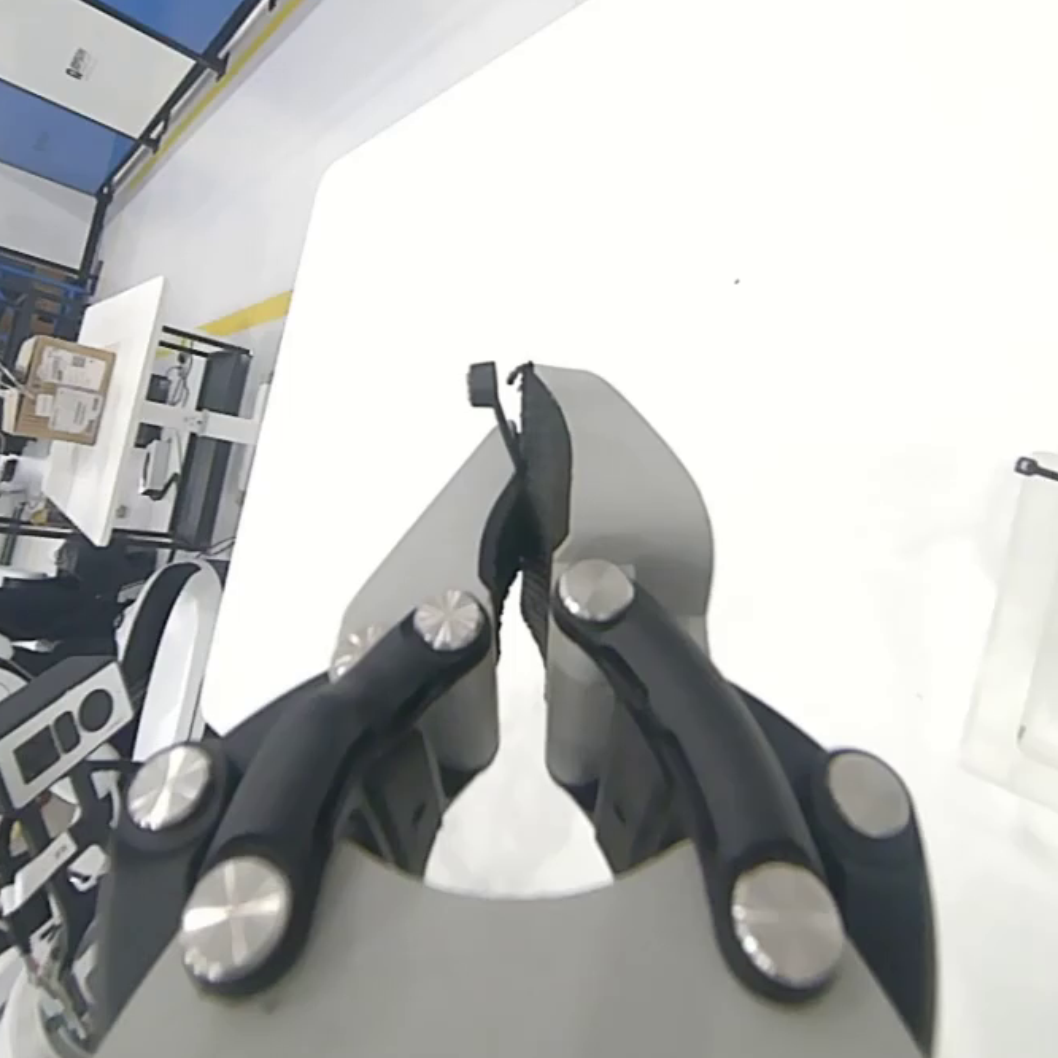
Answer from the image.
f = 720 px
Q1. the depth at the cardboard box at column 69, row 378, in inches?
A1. Close to 63.5 in.

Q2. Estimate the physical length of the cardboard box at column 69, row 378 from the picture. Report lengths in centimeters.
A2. Roughly 22.7 cm.

